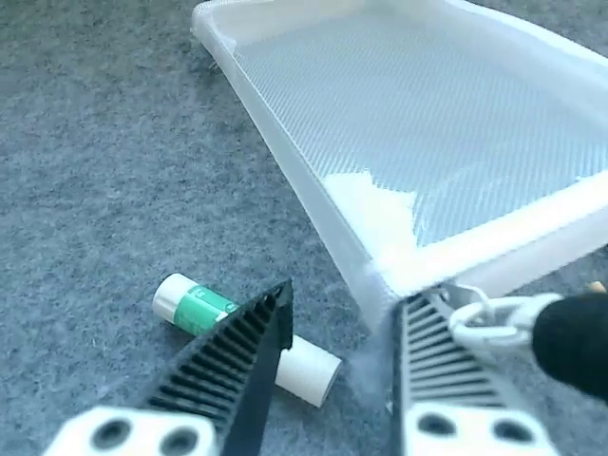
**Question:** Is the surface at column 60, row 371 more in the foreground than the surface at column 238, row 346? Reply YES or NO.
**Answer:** NO

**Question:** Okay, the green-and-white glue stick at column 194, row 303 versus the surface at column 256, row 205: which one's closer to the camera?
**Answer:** the green-and-white glue stick at column 194, row 303

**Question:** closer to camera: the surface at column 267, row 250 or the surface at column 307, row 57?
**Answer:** the surface at column 267, row 250

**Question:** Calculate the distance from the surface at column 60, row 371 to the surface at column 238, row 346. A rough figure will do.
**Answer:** 14 cm

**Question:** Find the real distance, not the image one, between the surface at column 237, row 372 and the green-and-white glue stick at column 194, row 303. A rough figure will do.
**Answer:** 10 cm

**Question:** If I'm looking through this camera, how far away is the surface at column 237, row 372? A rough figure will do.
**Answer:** 9 cm

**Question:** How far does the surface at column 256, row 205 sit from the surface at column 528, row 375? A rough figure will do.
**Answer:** 14 cm

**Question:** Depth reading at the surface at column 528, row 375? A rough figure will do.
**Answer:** 17 cm

